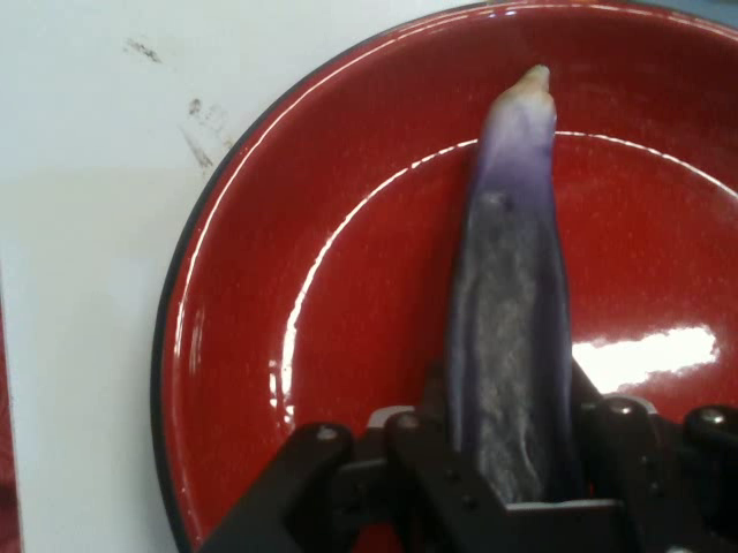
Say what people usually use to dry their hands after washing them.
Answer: A towel.
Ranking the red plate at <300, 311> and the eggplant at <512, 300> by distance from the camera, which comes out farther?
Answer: It would be the red plate.
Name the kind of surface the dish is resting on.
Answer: A white, scuffed flat surface.
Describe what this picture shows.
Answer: A black robotic gripper is around a long purple eggplant over a shiny red dish with a dark rim.
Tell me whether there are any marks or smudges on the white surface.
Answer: Yes, a few dark smudges.
